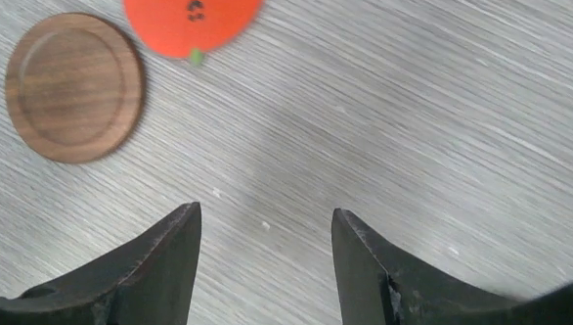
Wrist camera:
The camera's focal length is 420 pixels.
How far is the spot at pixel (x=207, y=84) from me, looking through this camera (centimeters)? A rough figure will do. 24 cm.
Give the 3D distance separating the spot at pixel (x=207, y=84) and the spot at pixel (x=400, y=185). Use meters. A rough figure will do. 0.12 m.
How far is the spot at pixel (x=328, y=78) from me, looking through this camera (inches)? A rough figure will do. 9 in.
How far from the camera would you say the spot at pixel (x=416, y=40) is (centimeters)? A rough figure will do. 23 cm.
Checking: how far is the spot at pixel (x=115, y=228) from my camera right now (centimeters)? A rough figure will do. 25 cm.
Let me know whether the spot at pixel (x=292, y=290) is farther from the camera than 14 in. No.
